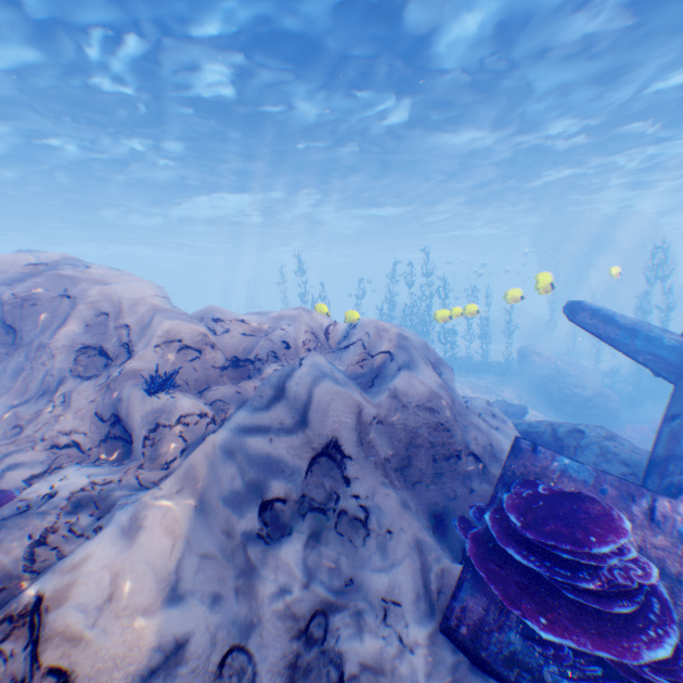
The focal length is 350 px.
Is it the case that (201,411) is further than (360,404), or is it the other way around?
(201,411)

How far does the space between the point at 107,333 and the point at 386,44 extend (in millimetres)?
11982

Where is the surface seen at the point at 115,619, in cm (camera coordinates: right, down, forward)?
(-164, 202, 253)

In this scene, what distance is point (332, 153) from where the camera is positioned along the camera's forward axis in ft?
62.5

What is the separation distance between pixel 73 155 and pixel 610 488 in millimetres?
26165

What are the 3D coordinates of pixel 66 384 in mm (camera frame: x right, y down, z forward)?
(-4450, 692, 5619)

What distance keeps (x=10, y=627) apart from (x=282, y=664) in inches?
81.3

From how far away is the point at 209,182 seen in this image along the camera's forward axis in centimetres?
2338

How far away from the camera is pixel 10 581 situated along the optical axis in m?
2.99

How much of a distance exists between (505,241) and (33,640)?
5328cm

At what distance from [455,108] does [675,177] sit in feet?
64.4

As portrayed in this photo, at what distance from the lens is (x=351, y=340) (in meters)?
6.55

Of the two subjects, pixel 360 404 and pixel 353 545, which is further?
pixel 360 404

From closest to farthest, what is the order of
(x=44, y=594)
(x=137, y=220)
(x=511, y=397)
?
(x=44, y=594) < (x=511, y=397) < (x=137, y=220)

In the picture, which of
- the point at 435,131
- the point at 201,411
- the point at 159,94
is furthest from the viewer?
the point at 435,131

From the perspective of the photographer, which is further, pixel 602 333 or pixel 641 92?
pixel 641 92

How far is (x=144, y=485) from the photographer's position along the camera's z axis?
15.0 ft

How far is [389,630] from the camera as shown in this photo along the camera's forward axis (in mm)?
3373

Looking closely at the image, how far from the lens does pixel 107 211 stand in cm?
3032

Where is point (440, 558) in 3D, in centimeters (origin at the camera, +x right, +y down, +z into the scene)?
(122, 267, 428)

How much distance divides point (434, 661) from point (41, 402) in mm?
6335

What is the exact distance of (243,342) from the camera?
6.86 meters

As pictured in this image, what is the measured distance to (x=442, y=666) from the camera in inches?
130
